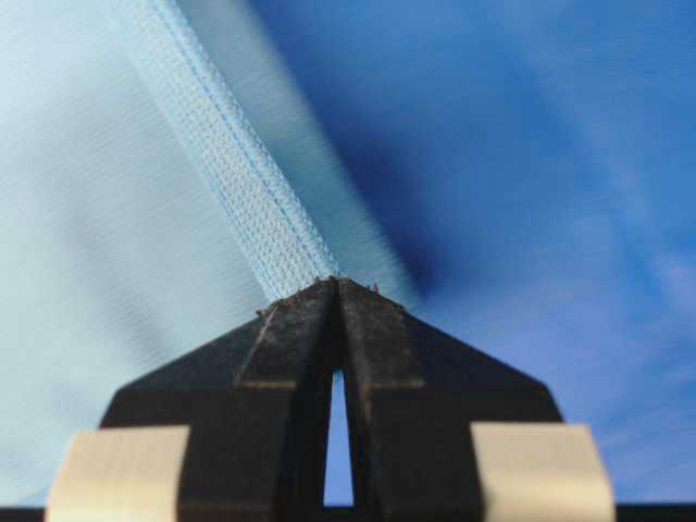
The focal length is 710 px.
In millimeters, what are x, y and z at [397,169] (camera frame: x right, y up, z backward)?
(16, 30, -207)

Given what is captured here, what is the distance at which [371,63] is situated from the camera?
20.9cm

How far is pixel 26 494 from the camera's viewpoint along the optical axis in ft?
0.659

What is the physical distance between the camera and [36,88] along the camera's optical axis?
20.0 centimetres

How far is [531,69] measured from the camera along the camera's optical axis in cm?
20.8

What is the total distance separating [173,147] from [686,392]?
16.3 cm

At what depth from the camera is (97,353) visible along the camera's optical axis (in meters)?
0.201

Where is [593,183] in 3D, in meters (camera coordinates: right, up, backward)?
(0.073, 0.026, -0.207)

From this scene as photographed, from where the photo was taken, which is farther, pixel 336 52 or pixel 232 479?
pixel 336 52

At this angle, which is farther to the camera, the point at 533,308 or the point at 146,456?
the point at 533,308

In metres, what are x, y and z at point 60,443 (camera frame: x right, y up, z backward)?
(-0.080, -0.049, -0.201)

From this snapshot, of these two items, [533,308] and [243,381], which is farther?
[533,308]

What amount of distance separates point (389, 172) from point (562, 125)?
2.07 inches

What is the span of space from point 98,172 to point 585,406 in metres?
0.155

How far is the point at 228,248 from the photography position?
19.8cm

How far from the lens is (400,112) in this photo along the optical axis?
0.682ft

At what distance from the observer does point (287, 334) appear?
0.354 ft

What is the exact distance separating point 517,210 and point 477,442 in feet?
0.465

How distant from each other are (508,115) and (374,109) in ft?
0.129

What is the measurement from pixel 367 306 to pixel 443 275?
3.41 inches

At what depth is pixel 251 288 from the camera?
19.8 centimetres
